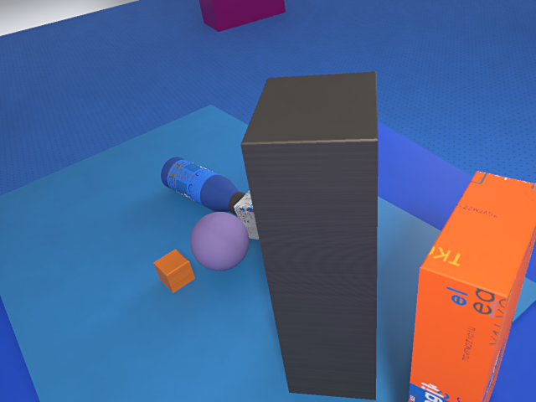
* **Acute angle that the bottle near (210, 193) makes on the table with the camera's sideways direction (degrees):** 42°
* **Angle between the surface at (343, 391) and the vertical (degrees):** 0°
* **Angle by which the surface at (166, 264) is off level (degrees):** 0°
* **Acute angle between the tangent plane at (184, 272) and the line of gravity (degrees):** 0°
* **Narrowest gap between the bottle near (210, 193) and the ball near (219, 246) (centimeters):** 3.1 cm
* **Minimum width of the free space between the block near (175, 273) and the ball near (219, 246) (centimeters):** 0.7 cm
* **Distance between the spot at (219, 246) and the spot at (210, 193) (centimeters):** 12.0 cm
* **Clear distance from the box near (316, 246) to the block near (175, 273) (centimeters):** 13.3 cm
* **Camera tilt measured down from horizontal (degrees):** 37°
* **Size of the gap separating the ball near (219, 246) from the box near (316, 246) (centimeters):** 8.6 cm
